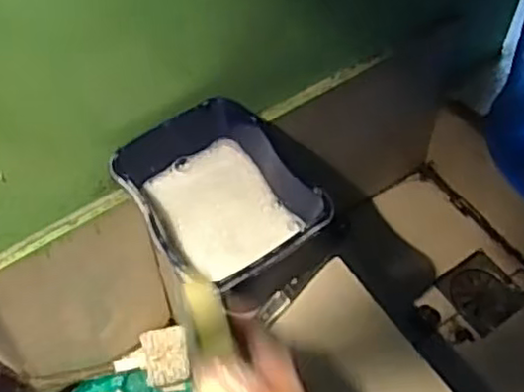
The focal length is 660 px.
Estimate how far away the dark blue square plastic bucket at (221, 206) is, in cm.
68.5
